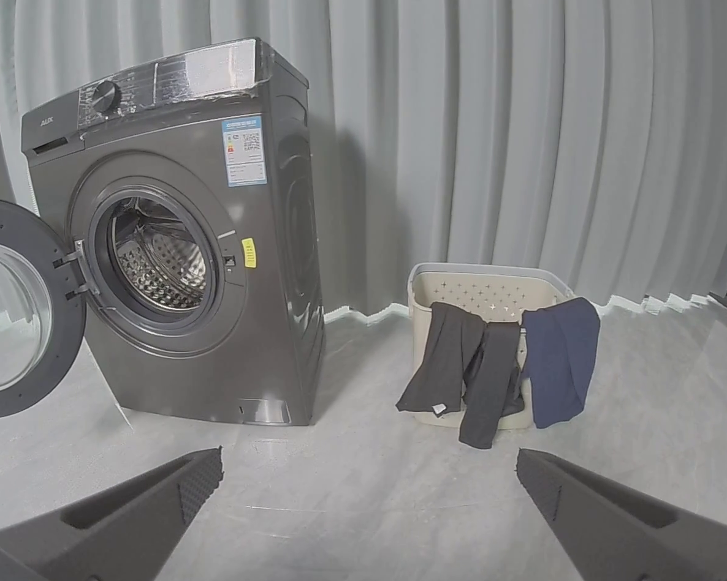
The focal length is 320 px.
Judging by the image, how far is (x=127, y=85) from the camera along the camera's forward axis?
0.416 m

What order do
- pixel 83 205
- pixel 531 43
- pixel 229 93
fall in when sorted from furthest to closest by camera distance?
pixel 531 43
pixel 83 205
pixel 229 93

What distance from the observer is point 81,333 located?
1.909 feet

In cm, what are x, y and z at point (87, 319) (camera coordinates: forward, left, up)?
(64.2, 69.3, -7.3)

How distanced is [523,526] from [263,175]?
32.63 inches

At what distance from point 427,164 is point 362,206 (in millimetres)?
260

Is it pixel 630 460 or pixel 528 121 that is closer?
pixel 630 460

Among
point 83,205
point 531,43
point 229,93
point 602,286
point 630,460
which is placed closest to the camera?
point 229,93

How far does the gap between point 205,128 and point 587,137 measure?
1207 millimetres

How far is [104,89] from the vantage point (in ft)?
1.328

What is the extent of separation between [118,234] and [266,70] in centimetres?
56.7

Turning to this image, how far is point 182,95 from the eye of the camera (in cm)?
42.3

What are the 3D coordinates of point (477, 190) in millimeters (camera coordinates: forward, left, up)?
(1048, -396, 349)

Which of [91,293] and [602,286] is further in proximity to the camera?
[602,286]

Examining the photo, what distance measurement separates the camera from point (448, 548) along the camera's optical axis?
1.618ft

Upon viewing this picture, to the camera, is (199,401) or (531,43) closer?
(199,401)

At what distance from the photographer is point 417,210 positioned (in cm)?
111.2

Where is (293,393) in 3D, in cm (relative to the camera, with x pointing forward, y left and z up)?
(70.8, 16.1, -23.9)

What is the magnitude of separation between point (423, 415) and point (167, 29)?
4.743 ft

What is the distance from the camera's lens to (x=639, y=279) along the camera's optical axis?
1193 mm

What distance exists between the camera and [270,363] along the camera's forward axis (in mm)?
667

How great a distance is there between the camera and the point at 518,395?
2.053 ft

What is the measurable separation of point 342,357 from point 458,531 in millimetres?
637
